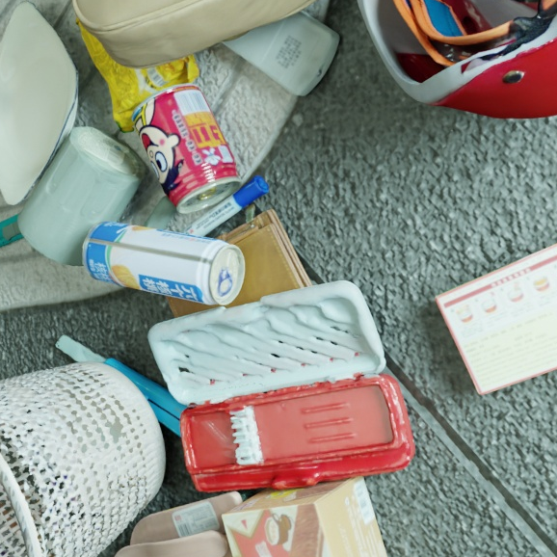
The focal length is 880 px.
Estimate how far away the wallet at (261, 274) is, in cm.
74.9
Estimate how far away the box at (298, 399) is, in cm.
71.5
